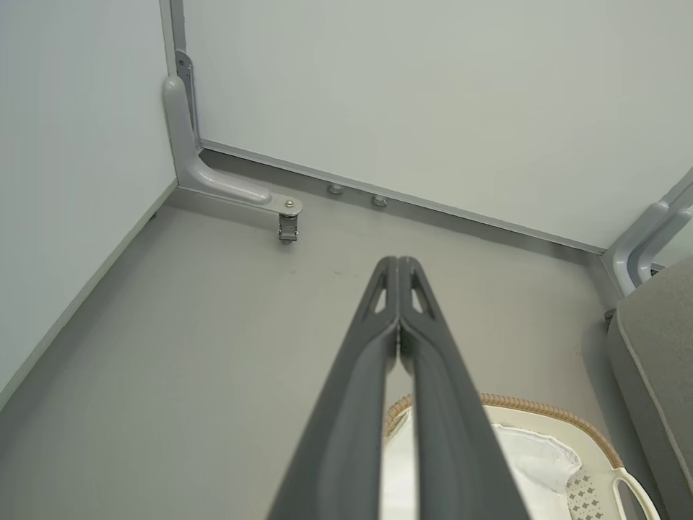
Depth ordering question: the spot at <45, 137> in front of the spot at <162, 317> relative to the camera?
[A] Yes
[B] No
A
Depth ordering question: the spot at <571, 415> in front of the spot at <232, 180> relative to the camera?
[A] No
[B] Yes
B
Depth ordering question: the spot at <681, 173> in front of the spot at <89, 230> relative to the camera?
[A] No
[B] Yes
A
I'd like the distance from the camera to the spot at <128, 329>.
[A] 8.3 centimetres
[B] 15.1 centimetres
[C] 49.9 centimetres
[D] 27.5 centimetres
C
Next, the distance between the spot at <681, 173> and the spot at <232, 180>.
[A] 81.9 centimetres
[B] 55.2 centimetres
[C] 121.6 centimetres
A
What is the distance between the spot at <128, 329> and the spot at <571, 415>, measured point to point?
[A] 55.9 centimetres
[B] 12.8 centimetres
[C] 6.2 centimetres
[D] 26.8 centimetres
A
